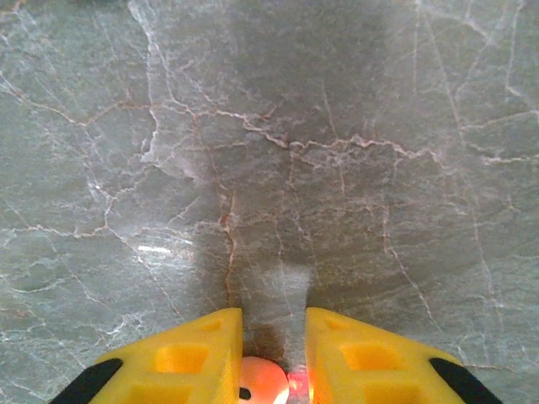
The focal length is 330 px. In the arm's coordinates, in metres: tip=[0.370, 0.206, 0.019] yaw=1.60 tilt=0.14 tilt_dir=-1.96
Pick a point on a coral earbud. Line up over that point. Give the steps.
Coral earbud: at (263, 380)
Where the gripper would land: (274, 321)
Error right in the picture ≈ -0.001 m
Error up in the picture ≈ -0.014 m
Picture right, in the arm's axes = (cos(yaw), sin(yaw)) = (cos(1.60), sin(1.60)) = (-0.029, 1.000)
Picture up, in the arm's axes = (-sin(yaw), cos(yaw)) = (-1.000, -0.029)
Move = error right · picture right + error up · picture up = -0.001 · (-0.029, 1.000) + (-0.014) · (-1.000, -0.029) = (0.014, -0.001) m
Target = tip + move = (0.370, 0.206) + (0.014, -0.001) = (0.384, 0.205) m
Distance to move = √(0.014² + (-0.001)²) = 0.014 m
Lined up to begin with (within 0.02 m)? 0.014 < 0.02, so yes
